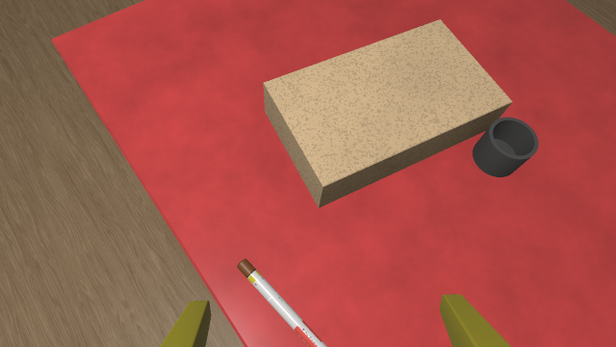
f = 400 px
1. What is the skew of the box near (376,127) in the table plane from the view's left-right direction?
27°
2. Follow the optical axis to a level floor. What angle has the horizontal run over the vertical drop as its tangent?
27°
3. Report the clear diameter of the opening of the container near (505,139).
1.4 inches
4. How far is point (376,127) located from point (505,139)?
5.4 inches
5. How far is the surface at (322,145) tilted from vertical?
90°
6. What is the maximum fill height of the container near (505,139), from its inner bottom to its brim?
1.2 inches
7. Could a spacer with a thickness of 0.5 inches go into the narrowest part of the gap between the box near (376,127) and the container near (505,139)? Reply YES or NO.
NO
